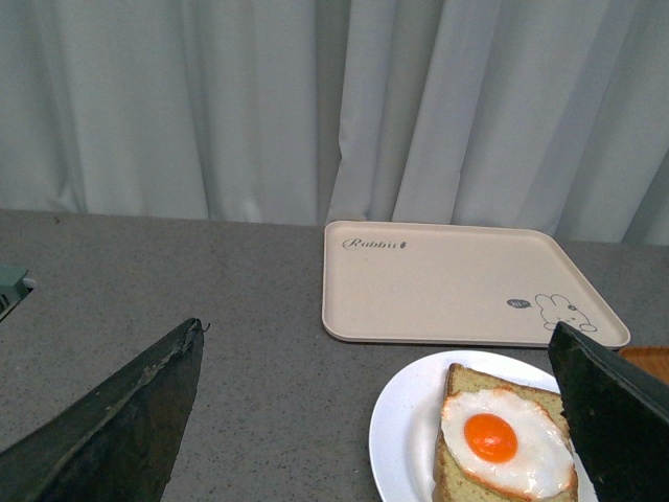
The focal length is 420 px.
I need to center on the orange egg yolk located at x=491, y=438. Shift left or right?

right

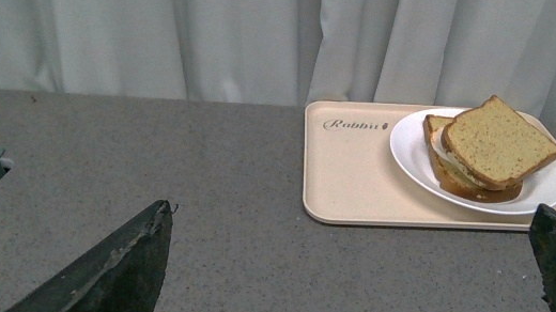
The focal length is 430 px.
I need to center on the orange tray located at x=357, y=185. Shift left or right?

right

